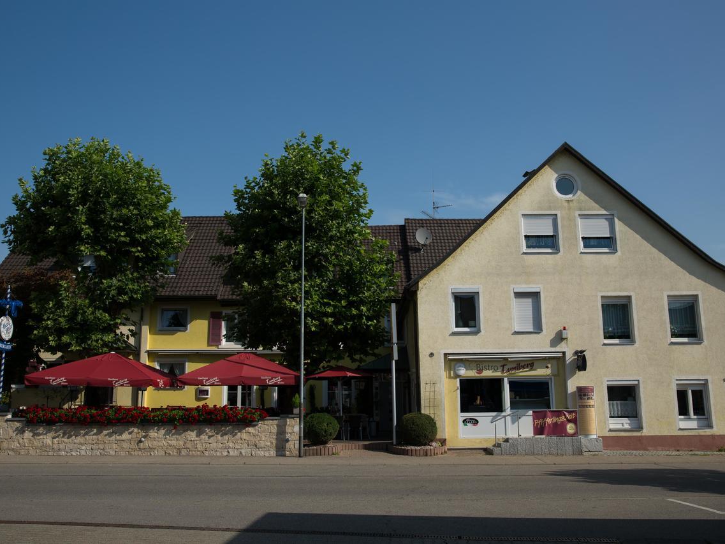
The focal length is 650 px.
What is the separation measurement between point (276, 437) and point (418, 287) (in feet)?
22.7

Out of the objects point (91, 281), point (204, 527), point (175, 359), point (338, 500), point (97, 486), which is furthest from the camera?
point (175, 359)

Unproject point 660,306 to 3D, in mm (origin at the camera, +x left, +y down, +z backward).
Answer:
(-10312, 1192, -22385)

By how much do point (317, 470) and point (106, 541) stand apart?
28.2ft

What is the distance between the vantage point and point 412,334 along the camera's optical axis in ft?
81.7

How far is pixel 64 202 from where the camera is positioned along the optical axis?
2387 centimetres

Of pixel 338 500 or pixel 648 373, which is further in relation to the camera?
pixel 648 373

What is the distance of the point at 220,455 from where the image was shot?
2005cm

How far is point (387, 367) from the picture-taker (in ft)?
83.7

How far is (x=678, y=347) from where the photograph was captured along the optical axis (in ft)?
72.6

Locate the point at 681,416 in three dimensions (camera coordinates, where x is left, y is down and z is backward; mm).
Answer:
(-10839, 4911, -21932)

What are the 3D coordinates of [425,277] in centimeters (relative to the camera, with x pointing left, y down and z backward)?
(-219, 18, -2244)

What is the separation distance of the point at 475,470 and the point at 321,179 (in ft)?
38.7

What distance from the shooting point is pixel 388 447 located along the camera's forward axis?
21140 mm

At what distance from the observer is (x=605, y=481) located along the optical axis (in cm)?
1368

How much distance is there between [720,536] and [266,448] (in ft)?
46.6

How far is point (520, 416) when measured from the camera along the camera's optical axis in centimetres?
2168

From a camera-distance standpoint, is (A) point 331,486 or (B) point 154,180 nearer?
(A) point 331,486

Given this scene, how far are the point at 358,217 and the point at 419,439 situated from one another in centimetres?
867

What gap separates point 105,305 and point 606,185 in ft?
62.6

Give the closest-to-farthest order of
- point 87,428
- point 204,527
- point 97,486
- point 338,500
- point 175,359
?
point 204,527 → point 338,500 → point 97,486 → point 87,428 → point 175,359

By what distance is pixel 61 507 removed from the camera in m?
10.4

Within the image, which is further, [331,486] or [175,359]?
[175,359]
